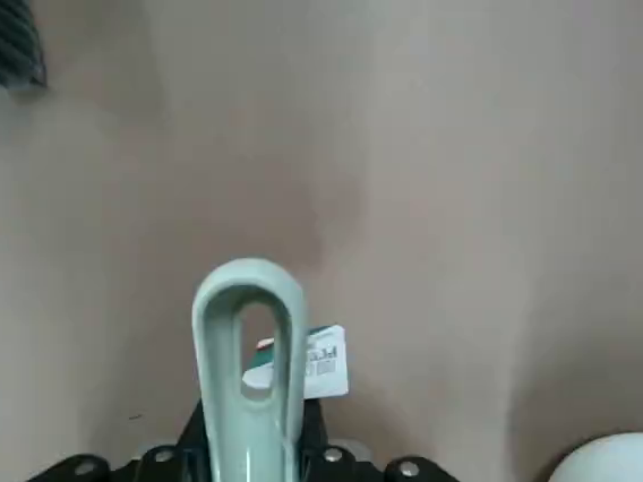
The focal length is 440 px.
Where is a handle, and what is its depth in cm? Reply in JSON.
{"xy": [254, 435], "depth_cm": 15.3}
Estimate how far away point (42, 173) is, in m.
0.255
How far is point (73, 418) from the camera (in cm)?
28.7
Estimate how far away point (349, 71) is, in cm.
22.6
